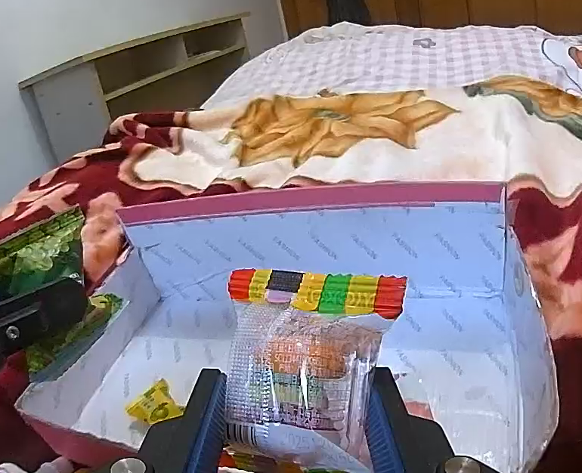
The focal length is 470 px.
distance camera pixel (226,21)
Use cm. 205.1
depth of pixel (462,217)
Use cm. 25.5
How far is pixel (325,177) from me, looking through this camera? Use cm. 51.1
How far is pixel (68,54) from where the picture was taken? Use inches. 65.4
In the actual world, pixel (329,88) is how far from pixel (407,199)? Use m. 0.737
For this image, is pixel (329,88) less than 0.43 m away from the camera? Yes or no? No.
